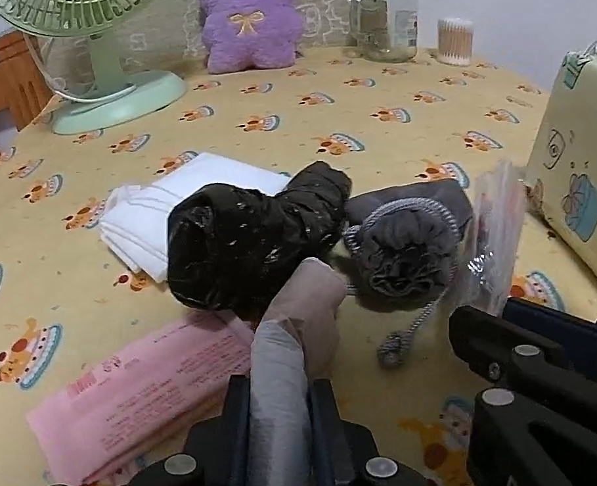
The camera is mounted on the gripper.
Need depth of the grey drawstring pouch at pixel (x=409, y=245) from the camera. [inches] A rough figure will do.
6 inches
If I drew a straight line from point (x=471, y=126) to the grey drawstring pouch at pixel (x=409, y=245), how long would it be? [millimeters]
239 millimeters
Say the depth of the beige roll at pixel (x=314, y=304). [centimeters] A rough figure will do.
13 centimeters
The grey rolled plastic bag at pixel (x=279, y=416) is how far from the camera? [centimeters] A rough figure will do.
10 centimeters
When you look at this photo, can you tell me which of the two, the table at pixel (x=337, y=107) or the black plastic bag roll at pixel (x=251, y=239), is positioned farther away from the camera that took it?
the table
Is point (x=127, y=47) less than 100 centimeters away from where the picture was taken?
yes
